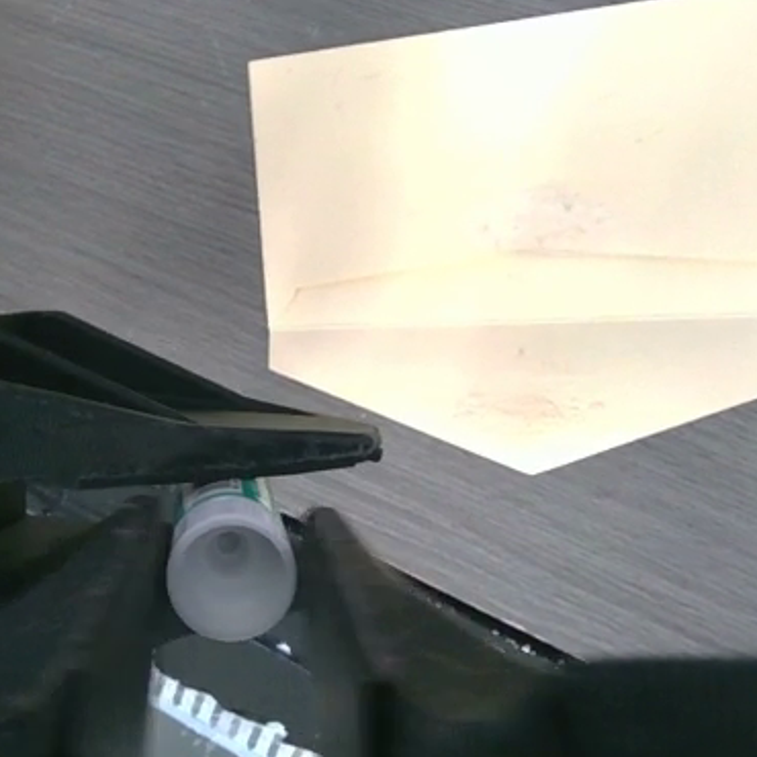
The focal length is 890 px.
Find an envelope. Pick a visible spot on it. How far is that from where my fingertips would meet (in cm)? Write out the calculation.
Where the fingertips would meet: pixel (229, 525), depth ≈ 14.9 cm
Envelope: pixel (567, 191), depth ≈ 32.5 cm
Ahead = object depth − fingertip depth = 32.5 − 14.9 = 17.6 cm
Right of the fingertips ≈ 12.1 cm
Down from the fingertips ≈ -10.2 cm
Distance = √(ahead² + right² + down²) = √(17.6² + 12.1² + (-10.2)²) = 23.7 cm
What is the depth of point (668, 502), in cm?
33.7
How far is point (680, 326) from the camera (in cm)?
32.1
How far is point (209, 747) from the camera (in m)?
0.448
